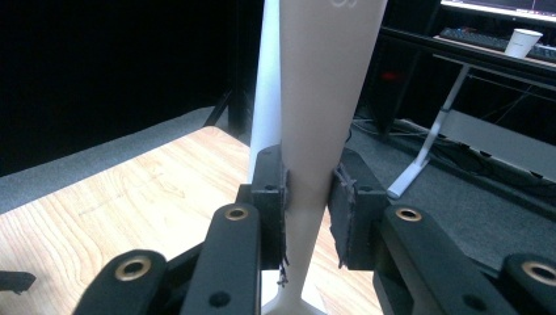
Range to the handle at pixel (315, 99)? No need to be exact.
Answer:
approx. 3 inches
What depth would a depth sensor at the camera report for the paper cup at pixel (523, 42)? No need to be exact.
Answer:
approx. 34 inches
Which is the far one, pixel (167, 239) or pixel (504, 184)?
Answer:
pixel (504, 184)
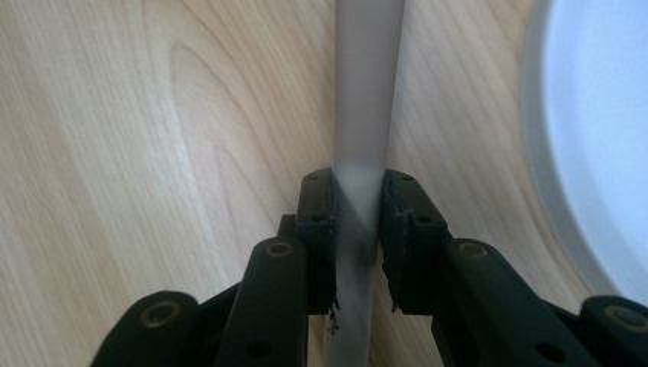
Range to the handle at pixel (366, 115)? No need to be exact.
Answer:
approx. 3 inches
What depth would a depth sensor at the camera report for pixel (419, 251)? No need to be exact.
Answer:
approx. 3 inches
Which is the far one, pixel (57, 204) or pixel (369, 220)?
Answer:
pixel (57, 204)
